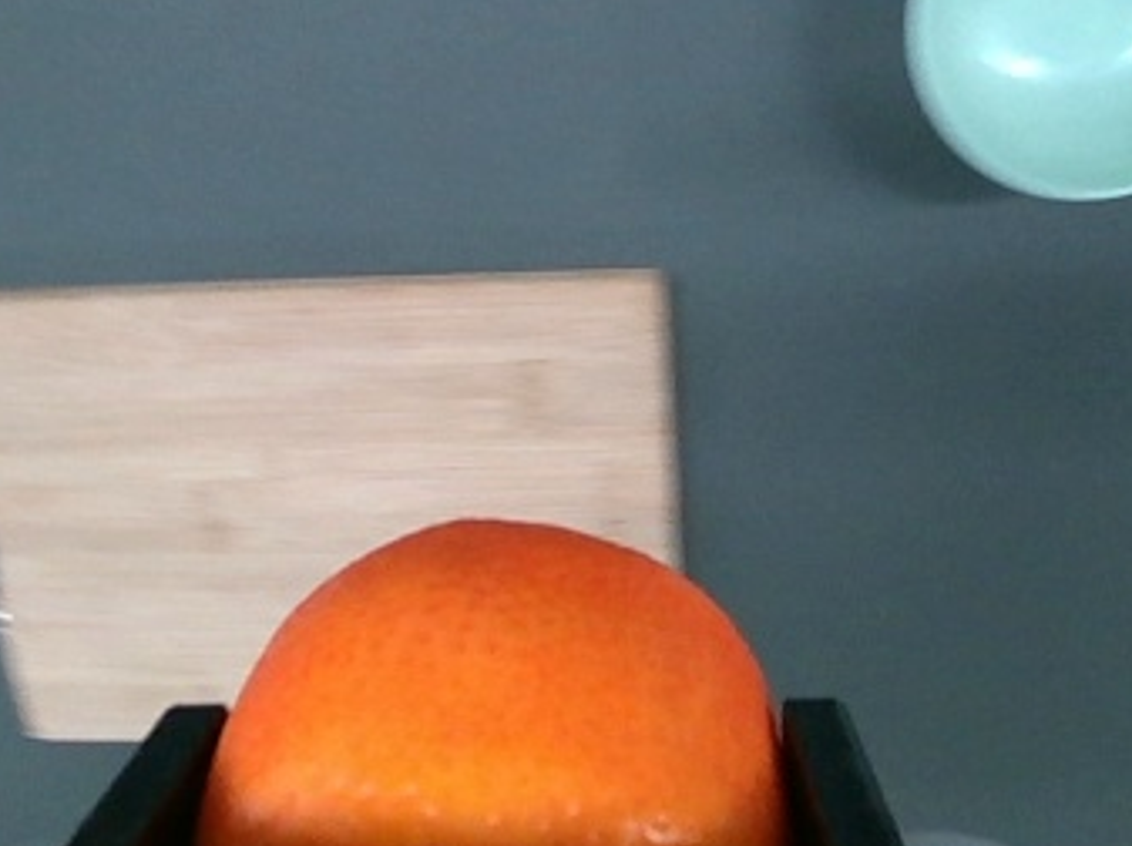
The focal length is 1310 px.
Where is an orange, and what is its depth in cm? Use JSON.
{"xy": [495, 844], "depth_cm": 11.8}
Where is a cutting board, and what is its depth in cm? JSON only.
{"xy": [183, 454], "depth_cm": 59.3}
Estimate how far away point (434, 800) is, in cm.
12.0
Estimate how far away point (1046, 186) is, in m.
0.48
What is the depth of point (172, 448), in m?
0.59
